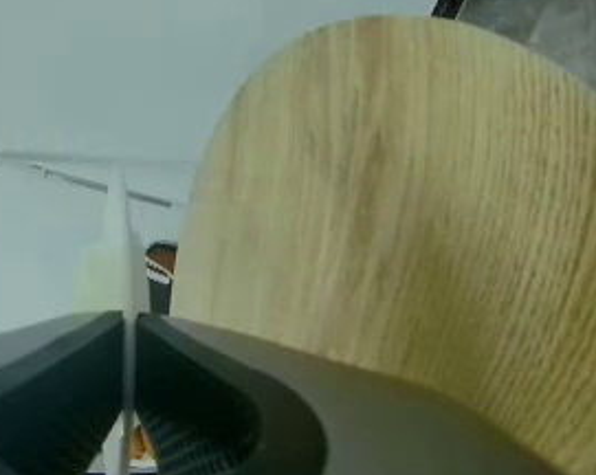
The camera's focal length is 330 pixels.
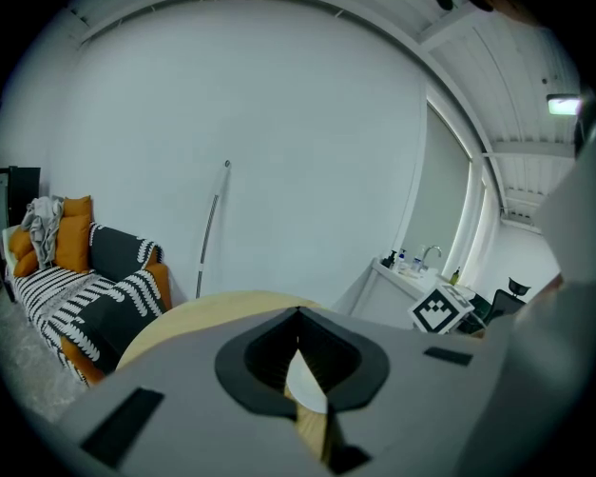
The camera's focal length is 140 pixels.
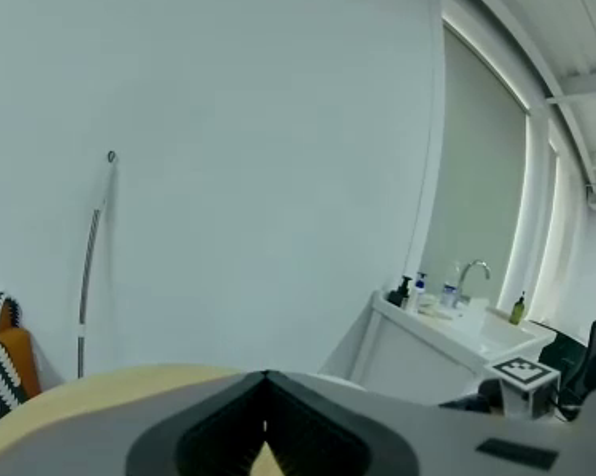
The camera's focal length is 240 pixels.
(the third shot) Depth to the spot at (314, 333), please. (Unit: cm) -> Around 88.8cm.
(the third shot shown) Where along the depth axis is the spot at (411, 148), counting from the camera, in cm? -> The depth is 94.7cm.
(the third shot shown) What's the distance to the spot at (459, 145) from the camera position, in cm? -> Close to 122.4cm.
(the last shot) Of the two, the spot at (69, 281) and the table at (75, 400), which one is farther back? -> The spot at (69, 281) sits farther back.
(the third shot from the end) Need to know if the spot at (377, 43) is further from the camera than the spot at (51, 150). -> No.
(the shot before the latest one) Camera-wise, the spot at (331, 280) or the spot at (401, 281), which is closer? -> The spot at (401, 281) is closest.
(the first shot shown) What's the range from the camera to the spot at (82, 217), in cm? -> Looks like 83.1cm.
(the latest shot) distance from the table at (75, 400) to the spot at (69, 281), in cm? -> approx 49.6cm
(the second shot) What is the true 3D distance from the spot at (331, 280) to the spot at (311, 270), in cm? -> It comes to 16.4cm.
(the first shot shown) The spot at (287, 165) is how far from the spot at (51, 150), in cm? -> Around 68.0cm.
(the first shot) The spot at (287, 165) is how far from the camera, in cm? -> The camera is 26.3cm from the spot at (287, 165).
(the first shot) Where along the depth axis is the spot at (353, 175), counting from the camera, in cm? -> The camera is 20.5cm from the spot at (353, 175).
